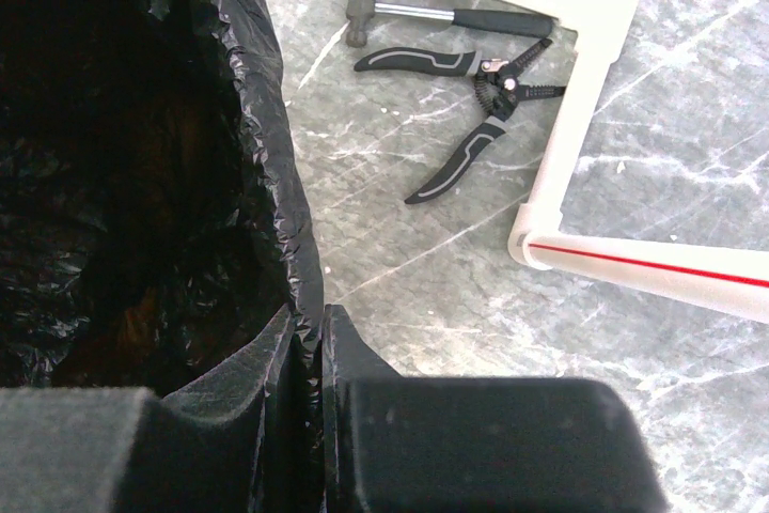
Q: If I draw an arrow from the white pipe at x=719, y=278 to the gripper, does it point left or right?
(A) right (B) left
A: (B)
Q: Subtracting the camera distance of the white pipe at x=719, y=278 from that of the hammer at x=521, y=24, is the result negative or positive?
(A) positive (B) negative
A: (A)
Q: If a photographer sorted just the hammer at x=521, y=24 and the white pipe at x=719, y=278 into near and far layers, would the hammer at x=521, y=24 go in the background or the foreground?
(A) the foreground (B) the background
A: (B)
